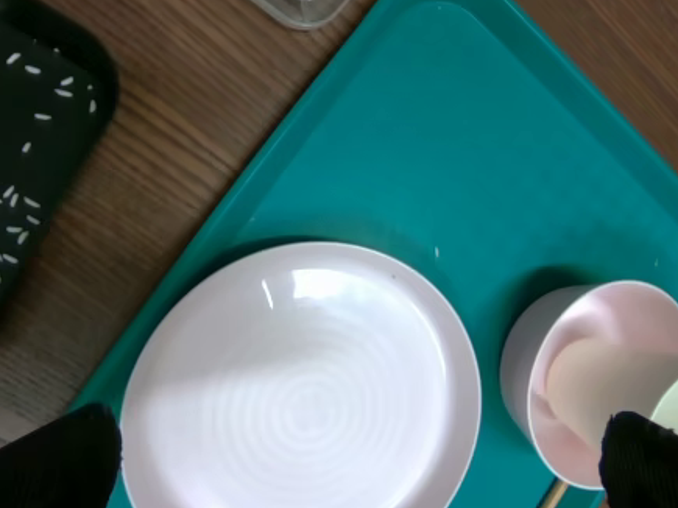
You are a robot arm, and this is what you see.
The left/right displacement of the pale plate at (301, 407) relative to the tool tip is 3 centimetres left.
The sideways correction needed to align the end effector with the teal tray at (452, 158) is 5 centimetres right.
Looking through the camera, the pale plate at (301, 407) is about 27 centimetres away.
Looking down the gripper's axis, the fingertips are behind the teal tray at (452, 158) by 22 centimetres.
